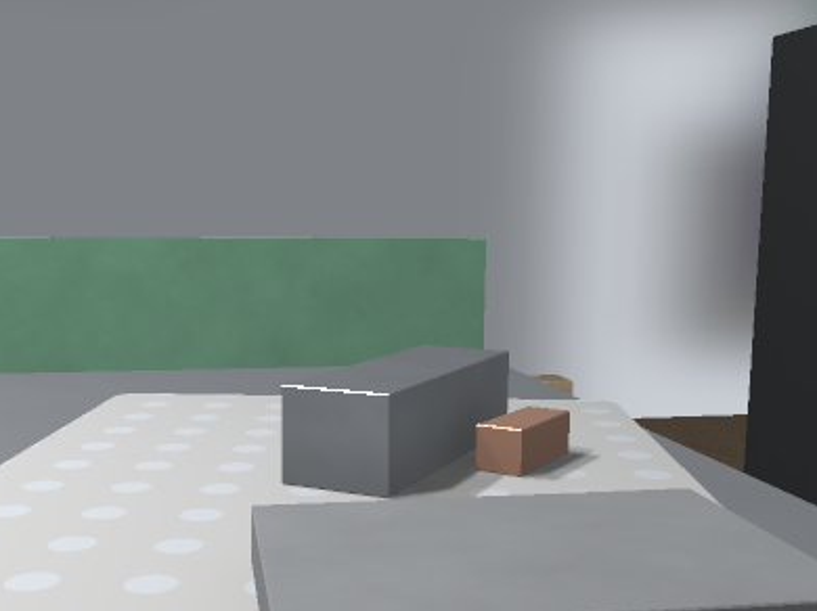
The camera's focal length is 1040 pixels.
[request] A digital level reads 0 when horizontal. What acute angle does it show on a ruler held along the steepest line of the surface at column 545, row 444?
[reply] 90°
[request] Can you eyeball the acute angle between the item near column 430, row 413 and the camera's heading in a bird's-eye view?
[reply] 24°
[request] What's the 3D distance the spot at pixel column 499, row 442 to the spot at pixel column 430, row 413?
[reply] 2 in
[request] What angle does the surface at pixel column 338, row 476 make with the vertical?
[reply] 0°
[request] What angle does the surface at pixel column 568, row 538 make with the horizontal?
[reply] 0°
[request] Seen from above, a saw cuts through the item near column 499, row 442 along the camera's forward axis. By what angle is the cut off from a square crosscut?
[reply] 59°
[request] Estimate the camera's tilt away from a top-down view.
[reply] 85°
